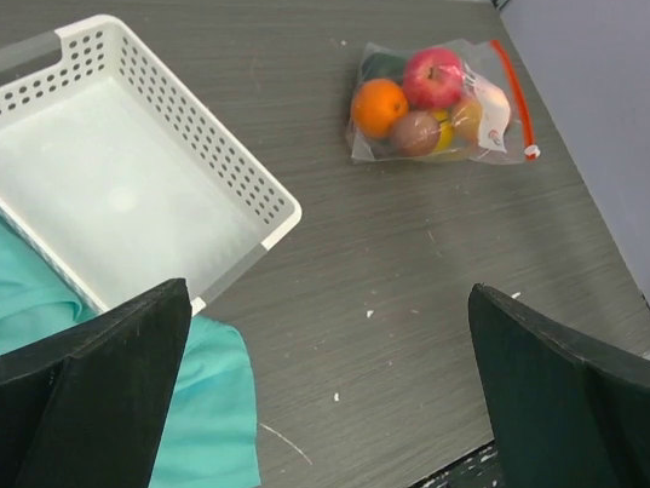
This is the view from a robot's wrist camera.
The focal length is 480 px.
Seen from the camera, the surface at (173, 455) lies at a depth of 0.44 m.
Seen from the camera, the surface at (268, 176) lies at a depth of 0.49 m.
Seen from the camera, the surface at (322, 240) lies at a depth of 0.59 m.
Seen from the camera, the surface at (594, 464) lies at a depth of 0.08 m.
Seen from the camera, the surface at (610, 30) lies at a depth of 0.80 m.
